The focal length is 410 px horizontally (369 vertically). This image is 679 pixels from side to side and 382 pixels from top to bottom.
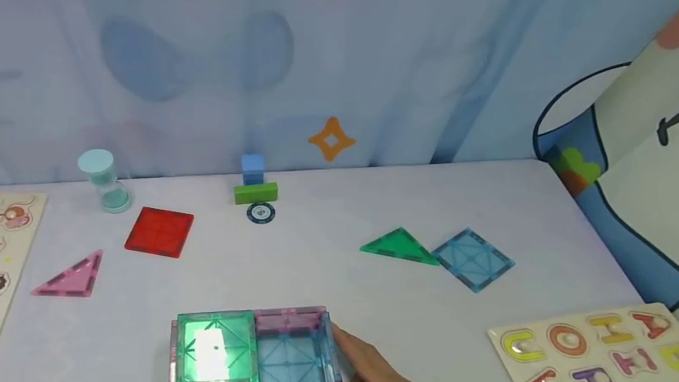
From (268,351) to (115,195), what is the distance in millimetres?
313

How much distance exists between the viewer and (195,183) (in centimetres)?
58.9

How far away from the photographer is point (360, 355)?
391 millimetres

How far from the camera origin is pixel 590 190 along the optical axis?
65.8 centimetres

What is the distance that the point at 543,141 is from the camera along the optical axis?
2.393 ft

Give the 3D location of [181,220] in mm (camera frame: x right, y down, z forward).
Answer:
(-214, 42, 531)

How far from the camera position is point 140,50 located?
1.408 ft

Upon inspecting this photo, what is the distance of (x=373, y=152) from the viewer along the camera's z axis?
0.635 metres

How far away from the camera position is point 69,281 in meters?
0.441

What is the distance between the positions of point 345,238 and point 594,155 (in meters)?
0.388

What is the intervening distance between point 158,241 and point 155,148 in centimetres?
15.0

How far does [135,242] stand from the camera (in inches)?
19.50

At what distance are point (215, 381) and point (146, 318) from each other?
145 mm

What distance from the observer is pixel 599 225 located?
0.632 metres

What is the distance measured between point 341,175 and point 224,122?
201 millimetres

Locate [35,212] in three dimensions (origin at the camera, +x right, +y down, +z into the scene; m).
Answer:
(-0.422, 0.029, 0.498)

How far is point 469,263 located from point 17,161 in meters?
0.625

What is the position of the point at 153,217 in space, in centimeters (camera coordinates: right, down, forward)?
(-25.3, 3.8, 52.4)
